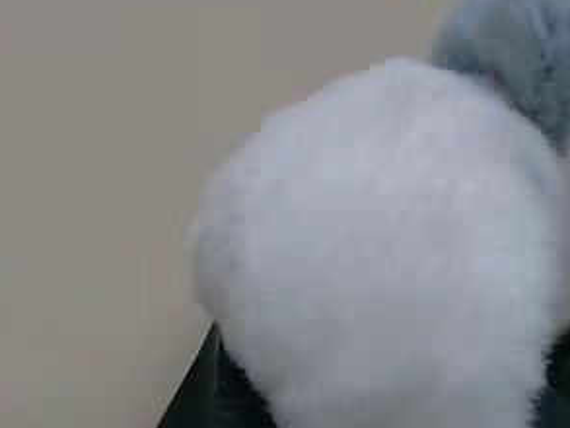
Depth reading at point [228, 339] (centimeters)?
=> 7 cm.
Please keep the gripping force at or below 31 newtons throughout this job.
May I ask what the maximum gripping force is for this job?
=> The maximum gripping force is 31 newtons.
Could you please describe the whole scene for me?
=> A large, white fluffy ball fills much of the view, with part of a blue-grey fluffy thing at the upper right. Dark shapes show at the bottom on either side of the ball. The background is a plain beige-grey surface.
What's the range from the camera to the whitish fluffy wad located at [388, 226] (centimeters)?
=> 6 cm.
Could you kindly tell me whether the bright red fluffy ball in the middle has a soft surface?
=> It looks soft, but it's white, not red.
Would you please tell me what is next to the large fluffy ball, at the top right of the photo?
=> A blue-grey fluffy thing
